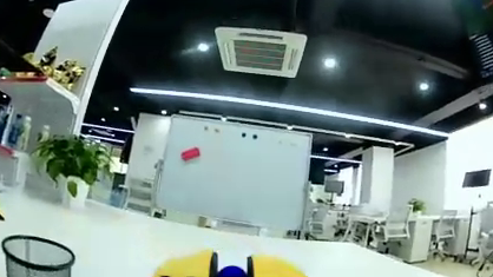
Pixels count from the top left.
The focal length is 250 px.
- Relative to the potted plant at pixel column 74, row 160, is the camera's pointing error a rightward one?
[a] yes
[b] no
- [a]
- Within the frame, could more equal-width items be lined up side by side to the right of the potted plant than to its left?
[a] no
[b] yes
- [b]
